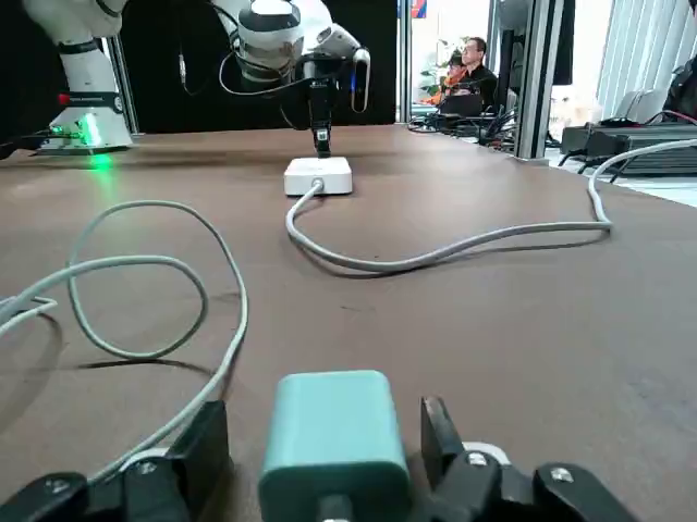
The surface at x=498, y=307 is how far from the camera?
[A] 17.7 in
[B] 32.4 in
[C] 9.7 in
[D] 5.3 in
C
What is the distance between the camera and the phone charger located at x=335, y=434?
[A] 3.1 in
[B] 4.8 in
B
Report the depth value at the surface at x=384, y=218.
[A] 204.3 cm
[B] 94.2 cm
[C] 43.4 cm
C
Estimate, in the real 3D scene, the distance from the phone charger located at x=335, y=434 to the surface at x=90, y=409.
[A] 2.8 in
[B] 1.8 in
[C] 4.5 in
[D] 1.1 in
C
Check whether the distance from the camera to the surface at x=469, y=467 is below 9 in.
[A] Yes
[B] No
A
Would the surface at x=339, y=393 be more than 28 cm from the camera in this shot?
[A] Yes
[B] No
B
